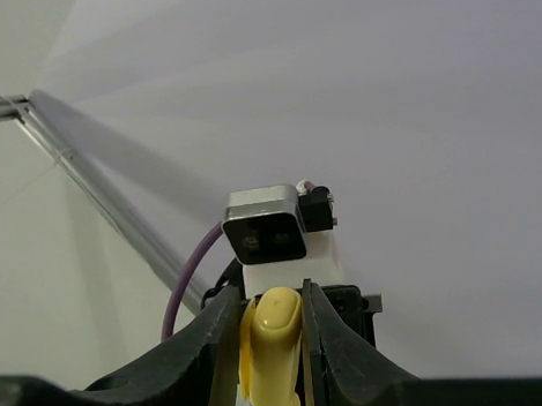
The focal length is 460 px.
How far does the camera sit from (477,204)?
0.576 metres

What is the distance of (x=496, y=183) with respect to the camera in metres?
0.558

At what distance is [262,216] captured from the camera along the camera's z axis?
0.245 metres

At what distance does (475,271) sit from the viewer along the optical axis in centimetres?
60.6

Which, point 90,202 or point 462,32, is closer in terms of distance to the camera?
point 462,32

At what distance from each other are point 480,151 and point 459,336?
0.276 metres

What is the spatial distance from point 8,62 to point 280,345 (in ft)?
4.059

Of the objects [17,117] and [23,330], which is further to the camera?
[17,117]

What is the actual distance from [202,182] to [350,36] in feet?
1.178

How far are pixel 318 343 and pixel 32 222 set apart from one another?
3.617ft

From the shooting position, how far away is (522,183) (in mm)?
544

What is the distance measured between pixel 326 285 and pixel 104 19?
2.389 feet

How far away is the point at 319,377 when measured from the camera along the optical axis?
8.3 centimetres

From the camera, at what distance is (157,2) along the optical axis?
2.467 feet

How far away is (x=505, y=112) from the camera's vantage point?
0.529 meters

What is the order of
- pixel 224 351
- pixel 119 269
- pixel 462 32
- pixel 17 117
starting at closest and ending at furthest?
pixel 224 351
pixel 462 32
pixel 119 269
pixel 17 117

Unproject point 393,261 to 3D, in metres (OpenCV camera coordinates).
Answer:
(0.179, 0.086, 0.658)

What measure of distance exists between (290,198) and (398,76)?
15.48 inches

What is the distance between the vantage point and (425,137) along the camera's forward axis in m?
0.581

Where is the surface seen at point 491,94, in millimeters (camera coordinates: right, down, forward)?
(257, -127, 529)

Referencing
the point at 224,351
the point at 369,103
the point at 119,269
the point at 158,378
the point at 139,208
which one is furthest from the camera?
the point at 119,269

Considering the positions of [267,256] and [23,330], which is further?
[23,330]

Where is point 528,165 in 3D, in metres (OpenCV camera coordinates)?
(0.308, -0.045, 0.535)
